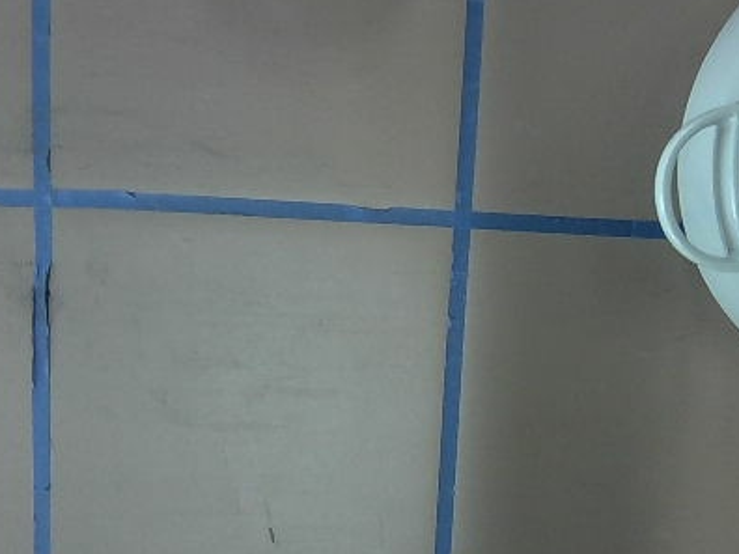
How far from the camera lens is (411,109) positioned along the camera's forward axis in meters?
0.49

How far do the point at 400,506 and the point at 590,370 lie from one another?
139 mm

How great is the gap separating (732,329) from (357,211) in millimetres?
227

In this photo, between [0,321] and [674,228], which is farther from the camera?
[0,321]

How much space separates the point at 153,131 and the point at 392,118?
0.445 ft

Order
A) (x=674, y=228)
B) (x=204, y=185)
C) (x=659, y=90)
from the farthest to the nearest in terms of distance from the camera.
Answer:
1. (x=204, y=185)
2. (x=659, y=90)
3. (x=674, y=228)

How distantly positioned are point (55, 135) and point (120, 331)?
0.384 ft

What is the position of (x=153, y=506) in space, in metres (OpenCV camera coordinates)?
(-0.128, 0.137, 0.528)

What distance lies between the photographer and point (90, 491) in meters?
0.53

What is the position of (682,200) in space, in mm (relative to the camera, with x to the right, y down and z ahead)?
(154, -38, 415)

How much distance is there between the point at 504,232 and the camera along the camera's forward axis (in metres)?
0.49

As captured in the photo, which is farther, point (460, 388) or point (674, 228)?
point (460, 388)

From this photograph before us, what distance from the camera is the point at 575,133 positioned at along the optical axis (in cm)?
48.0

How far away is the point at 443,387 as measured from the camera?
0.50m

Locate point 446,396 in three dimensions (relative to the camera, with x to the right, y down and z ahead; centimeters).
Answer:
(4.5, 7.0, 50.2)

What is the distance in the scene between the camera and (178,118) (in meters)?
0.51

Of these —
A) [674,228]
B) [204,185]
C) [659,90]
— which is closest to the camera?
[674,228]

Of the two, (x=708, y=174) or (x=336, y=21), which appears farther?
(x=336, y=21)

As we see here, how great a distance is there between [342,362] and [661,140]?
0.22m

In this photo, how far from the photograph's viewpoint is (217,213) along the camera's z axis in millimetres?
507

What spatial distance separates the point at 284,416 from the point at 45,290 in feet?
0.51

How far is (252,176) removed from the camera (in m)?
0.50

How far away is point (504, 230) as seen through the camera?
0.49m
